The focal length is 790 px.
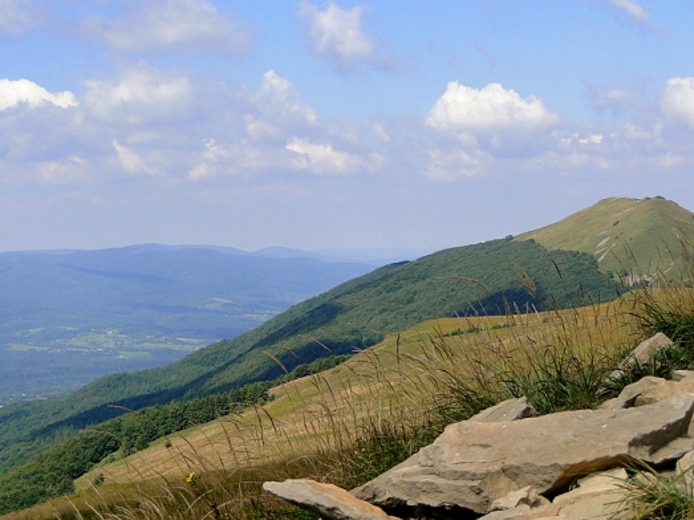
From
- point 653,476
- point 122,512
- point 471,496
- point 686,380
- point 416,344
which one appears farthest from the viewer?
point 416,344

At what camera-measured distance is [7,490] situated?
247 feet

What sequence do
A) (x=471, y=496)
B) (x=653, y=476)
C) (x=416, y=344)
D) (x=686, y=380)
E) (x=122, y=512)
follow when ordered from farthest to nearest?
1. (x=416, y=344)
2. (x=122, y=512)
3. (x=686, y=380)
4. (x=471, y=496)
5. (x=653, y=476)

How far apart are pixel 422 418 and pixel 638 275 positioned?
3.91m

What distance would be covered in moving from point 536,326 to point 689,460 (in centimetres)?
437

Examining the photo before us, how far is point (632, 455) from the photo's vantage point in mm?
5879

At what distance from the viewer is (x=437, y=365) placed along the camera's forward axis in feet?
30.4

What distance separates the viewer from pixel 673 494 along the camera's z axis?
4.96 m

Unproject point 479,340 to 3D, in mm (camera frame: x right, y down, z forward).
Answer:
(1639, 993, 9660)

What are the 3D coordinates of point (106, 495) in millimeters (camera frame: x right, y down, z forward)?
(-3250, 3190, 10630)

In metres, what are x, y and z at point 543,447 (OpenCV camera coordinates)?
(1.61, 1.54, 6.38)

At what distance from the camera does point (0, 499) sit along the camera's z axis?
2605 inches

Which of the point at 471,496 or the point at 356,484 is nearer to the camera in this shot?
the point at 471,496

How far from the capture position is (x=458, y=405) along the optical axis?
8.78 meters

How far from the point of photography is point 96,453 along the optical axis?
2718 inches

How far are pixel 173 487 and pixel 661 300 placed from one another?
649cm

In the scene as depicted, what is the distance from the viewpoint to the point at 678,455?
5847mm

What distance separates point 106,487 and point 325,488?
7.46 m

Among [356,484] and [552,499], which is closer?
[552,499]

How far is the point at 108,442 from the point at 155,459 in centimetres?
6000

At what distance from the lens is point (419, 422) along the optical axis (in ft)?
28.6

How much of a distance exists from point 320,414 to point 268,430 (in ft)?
2.97

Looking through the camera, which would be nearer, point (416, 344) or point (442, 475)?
point (442, 475)
